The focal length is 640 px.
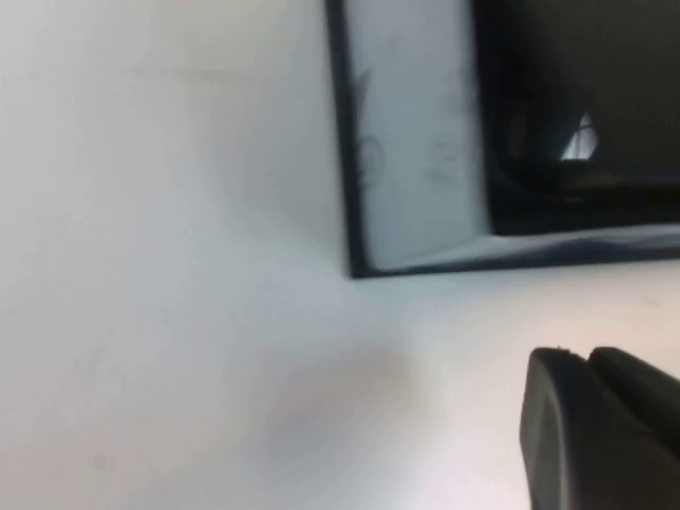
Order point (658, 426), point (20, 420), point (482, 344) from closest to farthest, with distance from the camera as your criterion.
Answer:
point (658, 426) → point (20, 420) → point (482, 344)

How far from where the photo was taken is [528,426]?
114mm

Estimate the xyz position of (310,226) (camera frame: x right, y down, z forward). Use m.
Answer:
(-0.006, -0.009, 0.162)

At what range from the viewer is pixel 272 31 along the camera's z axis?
0.545 ft

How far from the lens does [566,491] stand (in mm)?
73

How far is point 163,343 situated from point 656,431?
9.8 cm

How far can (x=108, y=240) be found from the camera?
140 mm

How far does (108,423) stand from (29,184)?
0.173 ft

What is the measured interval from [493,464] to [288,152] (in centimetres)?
9.9

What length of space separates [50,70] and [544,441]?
0.12 meters

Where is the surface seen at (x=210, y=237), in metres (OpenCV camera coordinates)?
(-0.029, -0.006, 0.150)

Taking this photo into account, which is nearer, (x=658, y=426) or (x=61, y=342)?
(x=658, y=426)

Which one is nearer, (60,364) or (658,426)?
(658,426)

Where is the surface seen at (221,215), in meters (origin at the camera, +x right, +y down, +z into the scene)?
(-0.027, -0.011, 0.152)

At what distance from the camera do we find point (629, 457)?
78 millimetres

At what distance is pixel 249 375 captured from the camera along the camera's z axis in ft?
0.49

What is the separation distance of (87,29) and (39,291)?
0.06 m

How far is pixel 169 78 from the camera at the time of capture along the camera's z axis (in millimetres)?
152

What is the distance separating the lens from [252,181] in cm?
15.7

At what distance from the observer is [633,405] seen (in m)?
0.09

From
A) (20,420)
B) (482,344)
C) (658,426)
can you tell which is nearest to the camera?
(658,426)
